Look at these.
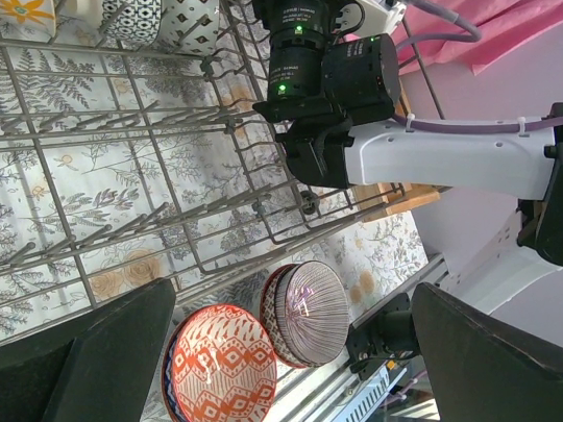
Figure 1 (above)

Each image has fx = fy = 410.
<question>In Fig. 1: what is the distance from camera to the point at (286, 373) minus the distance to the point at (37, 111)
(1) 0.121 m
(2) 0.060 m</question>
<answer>1</answer>
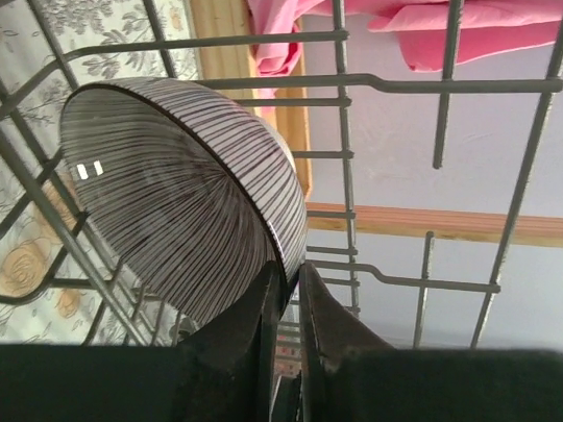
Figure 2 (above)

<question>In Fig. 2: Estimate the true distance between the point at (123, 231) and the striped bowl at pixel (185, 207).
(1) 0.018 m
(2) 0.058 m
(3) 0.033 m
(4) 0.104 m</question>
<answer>3</answer>
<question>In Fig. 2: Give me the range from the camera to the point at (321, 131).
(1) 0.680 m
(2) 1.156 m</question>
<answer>1</answer>
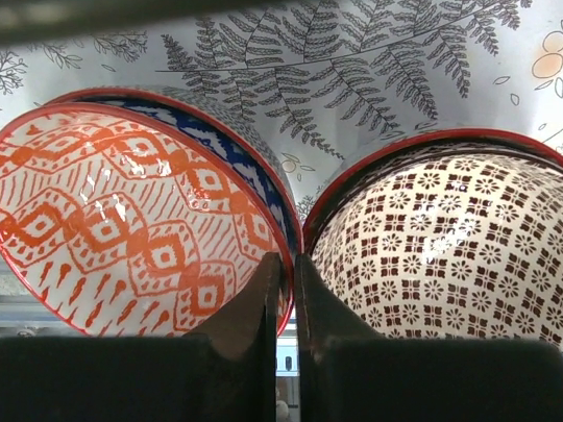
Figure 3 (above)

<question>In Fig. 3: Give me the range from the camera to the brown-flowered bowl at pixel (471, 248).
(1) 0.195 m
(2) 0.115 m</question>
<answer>1</answer>
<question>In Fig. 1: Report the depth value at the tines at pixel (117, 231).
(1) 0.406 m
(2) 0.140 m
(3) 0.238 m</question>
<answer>1</answer>
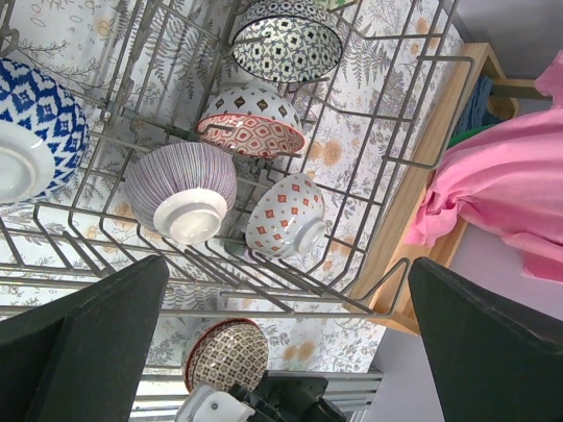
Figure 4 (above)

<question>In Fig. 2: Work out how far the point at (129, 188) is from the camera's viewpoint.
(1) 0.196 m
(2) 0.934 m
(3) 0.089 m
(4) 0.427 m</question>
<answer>1</answer>
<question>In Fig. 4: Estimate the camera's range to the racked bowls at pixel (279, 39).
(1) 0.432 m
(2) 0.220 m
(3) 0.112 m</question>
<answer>1</answer>
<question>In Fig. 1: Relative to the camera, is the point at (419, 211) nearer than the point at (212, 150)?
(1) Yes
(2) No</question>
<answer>2</answer>
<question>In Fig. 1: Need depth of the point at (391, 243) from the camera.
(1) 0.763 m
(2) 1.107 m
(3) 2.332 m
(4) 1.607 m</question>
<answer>1</answer>
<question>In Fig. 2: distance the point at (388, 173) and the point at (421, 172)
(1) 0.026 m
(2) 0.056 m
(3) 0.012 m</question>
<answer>2</answer>
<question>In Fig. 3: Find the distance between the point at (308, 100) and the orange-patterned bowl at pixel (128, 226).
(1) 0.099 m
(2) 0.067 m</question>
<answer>1</answer>
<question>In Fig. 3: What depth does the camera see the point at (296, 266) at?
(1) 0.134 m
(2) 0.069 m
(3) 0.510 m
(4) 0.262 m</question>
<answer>1</answer>
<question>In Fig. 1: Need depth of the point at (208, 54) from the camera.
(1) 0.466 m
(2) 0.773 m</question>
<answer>1</answer>
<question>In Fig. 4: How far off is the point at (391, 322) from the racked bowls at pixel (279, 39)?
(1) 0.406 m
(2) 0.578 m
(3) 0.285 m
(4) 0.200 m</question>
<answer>2</answer>
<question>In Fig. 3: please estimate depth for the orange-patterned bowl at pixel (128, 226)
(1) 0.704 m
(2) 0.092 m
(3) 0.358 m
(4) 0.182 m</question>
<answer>4</answer>
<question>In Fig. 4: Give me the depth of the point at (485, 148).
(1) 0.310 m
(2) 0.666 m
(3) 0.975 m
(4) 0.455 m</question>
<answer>2</answer>
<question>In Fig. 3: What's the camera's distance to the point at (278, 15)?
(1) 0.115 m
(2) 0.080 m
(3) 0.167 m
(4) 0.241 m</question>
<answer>3</answer>
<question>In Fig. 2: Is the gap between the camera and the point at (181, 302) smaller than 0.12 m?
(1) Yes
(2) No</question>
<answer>2</answer>
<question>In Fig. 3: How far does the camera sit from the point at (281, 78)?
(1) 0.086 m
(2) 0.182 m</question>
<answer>2</answer>
